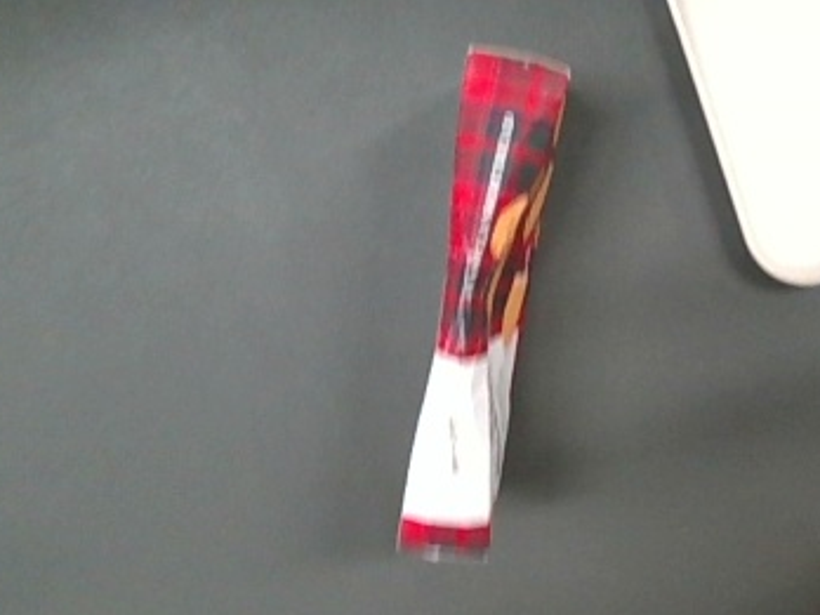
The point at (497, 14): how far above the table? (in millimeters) 0
